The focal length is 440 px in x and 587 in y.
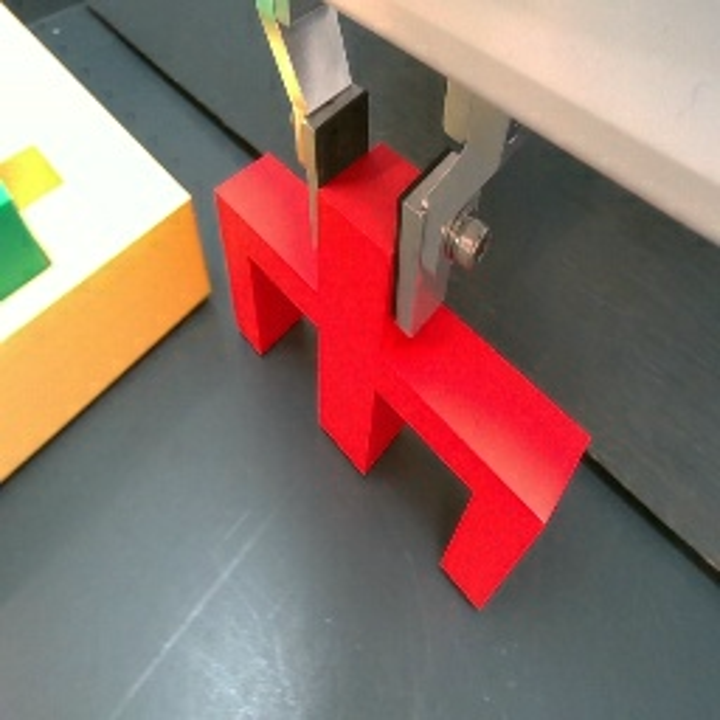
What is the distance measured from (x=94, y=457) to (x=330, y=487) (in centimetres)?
11.0

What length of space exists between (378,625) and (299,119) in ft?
0.474

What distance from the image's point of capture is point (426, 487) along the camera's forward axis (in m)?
0.204

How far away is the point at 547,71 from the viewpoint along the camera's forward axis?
0.066 meters

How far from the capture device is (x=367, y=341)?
15.1cm

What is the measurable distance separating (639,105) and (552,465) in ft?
0.299

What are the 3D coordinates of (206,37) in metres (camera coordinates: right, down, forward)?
(-0.103, -0.171, 0.307)

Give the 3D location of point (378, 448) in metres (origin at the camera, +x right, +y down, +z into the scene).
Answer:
(0.012, 0.030, 0.198)

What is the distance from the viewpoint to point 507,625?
0.586 ft

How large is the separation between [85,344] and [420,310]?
151mm

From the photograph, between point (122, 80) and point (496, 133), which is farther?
point (122, 80)

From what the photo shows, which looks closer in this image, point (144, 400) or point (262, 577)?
point (262, 577)

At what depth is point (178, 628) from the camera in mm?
172

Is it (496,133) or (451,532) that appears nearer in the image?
(496,133)

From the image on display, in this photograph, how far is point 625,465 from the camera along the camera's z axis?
199mm

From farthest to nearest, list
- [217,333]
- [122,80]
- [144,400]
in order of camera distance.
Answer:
1. [122,80]
2. [217,333]
3. [144,400]

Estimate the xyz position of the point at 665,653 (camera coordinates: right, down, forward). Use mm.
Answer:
(128, 90, 177)

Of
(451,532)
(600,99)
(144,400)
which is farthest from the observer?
(144,400)

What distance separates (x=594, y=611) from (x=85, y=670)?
0.204 metres

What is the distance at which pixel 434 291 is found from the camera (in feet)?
0.451

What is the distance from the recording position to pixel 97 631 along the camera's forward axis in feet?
0.556

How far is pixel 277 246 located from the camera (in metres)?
0.171

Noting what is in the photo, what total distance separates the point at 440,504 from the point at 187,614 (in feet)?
0.369
